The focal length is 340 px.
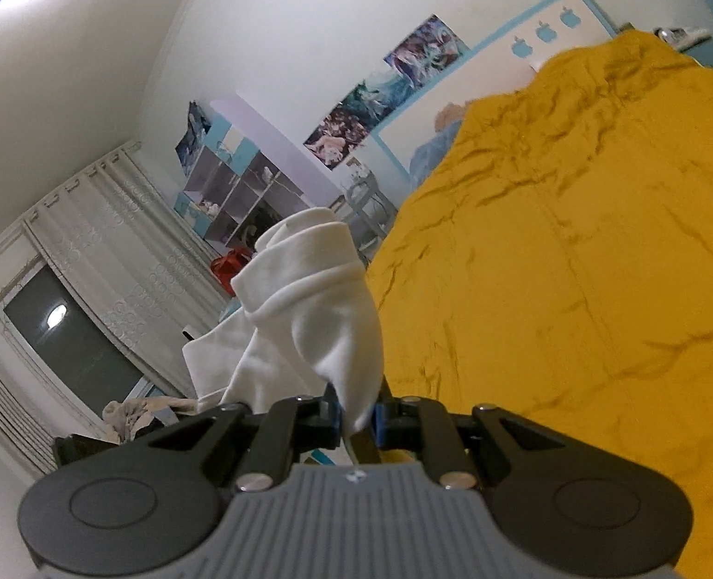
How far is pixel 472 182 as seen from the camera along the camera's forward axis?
47.75 inches

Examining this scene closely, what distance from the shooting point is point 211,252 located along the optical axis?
2.962 meters

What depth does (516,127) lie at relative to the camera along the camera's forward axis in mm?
1141

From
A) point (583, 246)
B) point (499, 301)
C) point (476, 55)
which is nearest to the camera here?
point (583, 246)

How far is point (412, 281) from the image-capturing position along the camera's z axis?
995 mm

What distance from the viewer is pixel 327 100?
1950 mm

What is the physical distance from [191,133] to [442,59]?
200.9cm

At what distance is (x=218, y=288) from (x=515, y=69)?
2.797 metres

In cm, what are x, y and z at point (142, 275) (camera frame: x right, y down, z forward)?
(-181.4, -13.4, 252.3)

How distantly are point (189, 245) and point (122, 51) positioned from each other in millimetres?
1842

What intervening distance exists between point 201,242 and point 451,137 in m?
2.407

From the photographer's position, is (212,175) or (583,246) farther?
(212,175)

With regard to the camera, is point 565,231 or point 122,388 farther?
point 122,388

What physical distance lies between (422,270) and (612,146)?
0.656 metres

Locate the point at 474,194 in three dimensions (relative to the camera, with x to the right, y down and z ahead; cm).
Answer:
(41.2, -33.8, 113.3)

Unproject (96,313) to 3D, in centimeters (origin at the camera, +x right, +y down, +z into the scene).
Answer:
(-207.4, 17.3, 217.8)

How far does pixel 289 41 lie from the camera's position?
5.665 feet

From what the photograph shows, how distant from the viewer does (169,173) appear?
9.403 feet

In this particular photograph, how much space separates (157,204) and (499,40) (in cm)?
297.0

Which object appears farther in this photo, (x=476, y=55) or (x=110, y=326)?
(x=110, y=326)

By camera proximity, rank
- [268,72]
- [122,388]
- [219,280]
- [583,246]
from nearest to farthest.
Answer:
[583,246], [268,72], [122,388], [219,280]

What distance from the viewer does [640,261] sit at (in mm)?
379

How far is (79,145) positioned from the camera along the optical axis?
2055 millimetres
